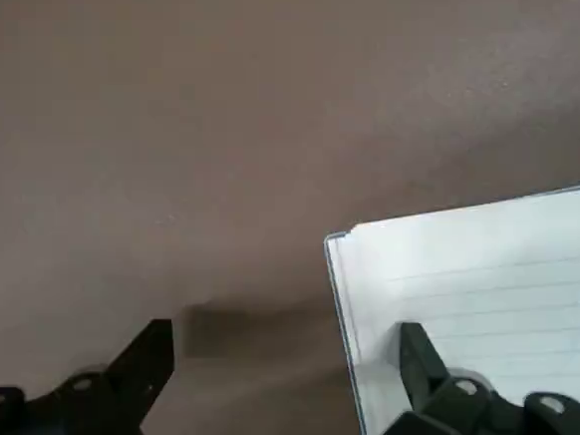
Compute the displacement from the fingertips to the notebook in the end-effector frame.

right: 8.3 cm / up: 2.2 cm / back: 1.3 cm

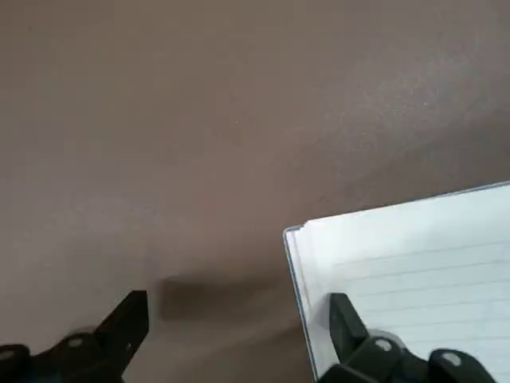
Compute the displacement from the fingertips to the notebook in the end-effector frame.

right: 8.3 cm / up: 2.1 cm / back: 1.3 cm

